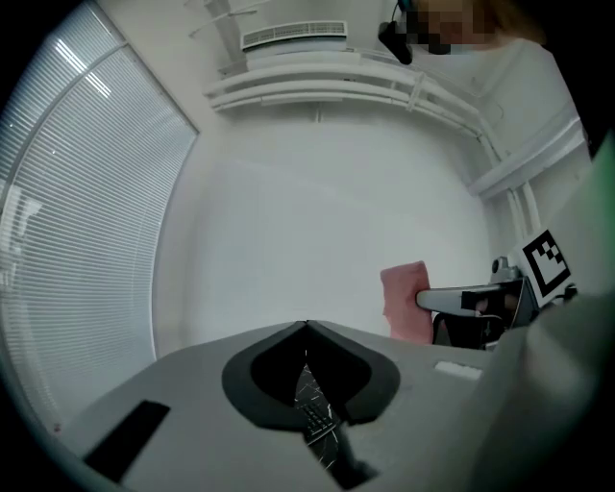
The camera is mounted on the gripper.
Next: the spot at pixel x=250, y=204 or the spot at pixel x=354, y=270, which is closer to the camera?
the spot at pixel x=354, y=270
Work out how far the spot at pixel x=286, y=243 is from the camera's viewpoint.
40.1 inches
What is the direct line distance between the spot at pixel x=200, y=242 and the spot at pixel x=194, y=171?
26.9 inches
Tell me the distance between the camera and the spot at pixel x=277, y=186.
43.7 inches
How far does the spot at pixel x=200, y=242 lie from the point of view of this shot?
43.4 inches
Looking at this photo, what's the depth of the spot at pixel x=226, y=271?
40.8 inches
